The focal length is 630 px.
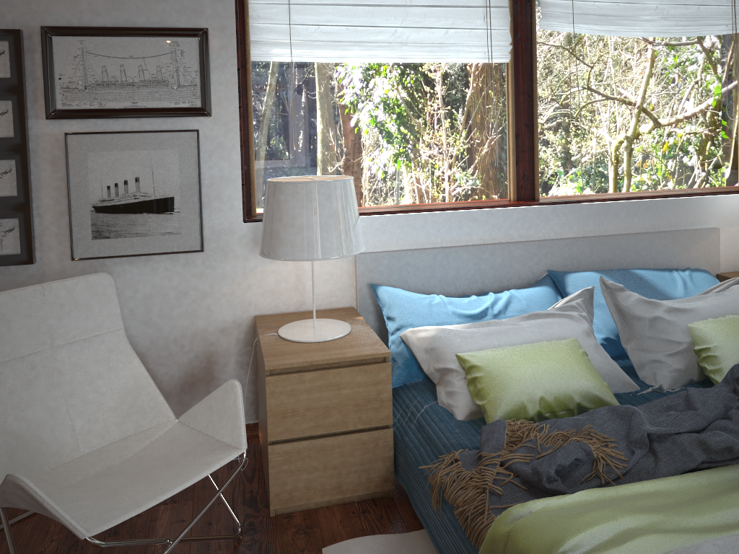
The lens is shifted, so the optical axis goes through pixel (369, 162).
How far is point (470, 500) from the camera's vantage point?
5.61ft

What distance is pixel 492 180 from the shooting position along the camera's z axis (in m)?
3.06

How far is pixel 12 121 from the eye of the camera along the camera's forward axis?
2.40m

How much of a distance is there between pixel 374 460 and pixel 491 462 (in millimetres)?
558

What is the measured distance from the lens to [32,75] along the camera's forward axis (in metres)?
2.44

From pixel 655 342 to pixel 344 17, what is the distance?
1.86 meters

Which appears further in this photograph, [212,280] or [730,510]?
[212,280]

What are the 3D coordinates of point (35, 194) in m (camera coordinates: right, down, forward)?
(-1.31, 0.12, 2.46)

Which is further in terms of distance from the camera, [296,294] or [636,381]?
[296,294]

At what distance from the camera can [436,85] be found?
9.76ft

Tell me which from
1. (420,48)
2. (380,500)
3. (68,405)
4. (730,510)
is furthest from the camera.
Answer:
(420,48)

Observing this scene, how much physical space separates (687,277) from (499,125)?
3.67ft

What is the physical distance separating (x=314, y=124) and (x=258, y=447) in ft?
4.52

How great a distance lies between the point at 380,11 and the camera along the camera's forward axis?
2873 mm

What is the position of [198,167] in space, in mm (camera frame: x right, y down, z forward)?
(-707, 20, 2596)

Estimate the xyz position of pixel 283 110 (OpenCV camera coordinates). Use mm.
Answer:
(-385, -233, 2812)

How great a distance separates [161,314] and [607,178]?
222cm

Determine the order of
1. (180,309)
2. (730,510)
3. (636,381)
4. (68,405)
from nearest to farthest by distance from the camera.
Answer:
(730,510)
(68,405)
(636,381)
(180,309)

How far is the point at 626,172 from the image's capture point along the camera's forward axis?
3.23 metres

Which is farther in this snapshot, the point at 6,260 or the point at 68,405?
the point at 6,260

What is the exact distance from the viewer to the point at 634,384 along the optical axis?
2.30 meters

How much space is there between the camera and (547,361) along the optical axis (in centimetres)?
213

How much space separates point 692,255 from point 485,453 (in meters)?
1.88
